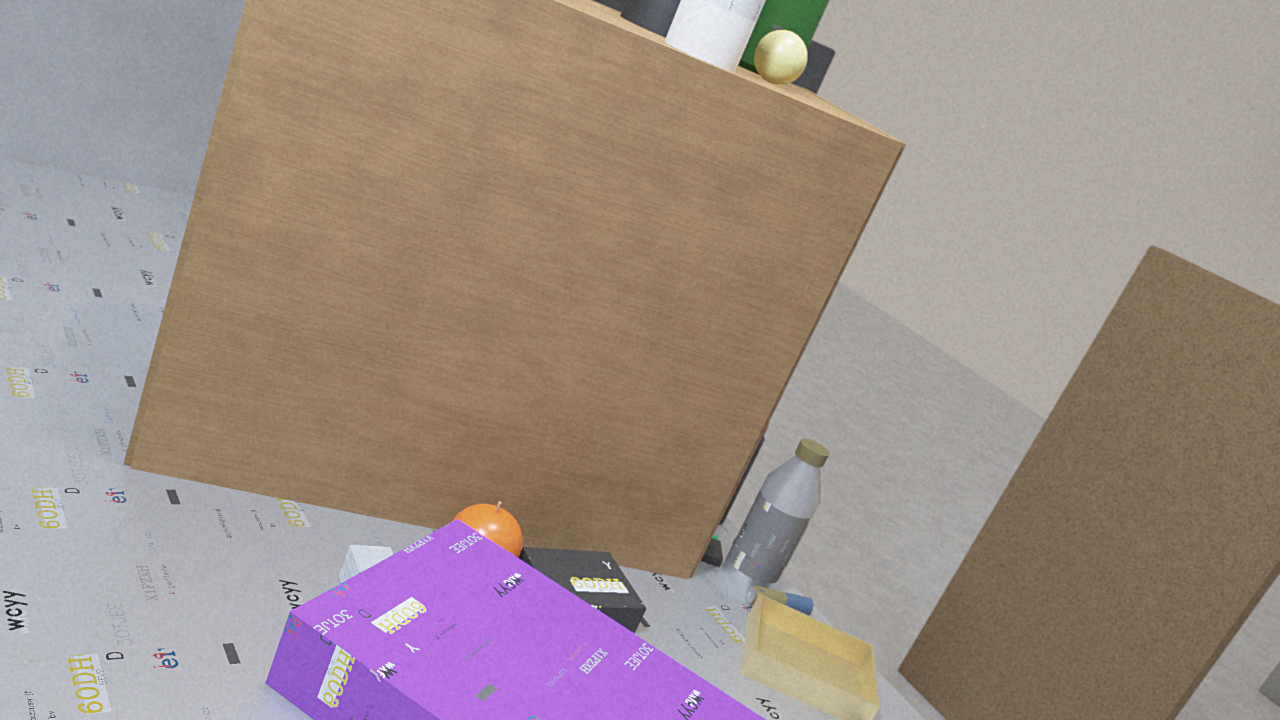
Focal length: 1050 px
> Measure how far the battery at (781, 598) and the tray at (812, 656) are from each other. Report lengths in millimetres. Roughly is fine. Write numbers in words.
sixty-six millimetres
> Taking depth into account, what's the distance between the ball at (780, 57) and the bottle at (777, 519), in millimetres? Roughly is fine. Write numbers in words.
four hundred nineteen millimetres
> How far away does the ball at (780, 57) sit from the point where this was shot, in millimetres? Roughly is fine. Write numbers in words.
eight hundred fifty-nine millimetres
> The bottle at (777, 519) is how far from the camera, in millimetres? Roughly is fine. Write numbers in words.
nine hundred ninety-three millimetres
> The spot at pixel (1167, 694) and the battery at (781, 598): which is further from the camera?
the spot at pixel (1167, 694)
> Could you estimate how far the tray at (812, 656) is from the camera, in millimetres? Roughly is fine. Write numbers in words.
nine hundred fifty-four millimetres
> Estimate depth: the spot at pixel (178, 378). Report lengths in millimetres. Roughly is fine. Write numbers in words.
seven hundred ninety-one millimetres
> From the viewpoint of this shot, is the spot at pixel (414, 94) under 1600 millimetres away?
yes
